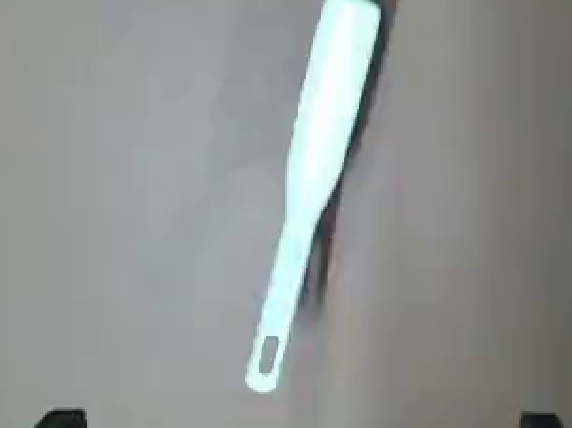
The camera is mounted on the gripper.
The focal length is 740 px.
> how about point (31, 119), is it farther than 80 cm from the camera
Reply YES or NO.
NO
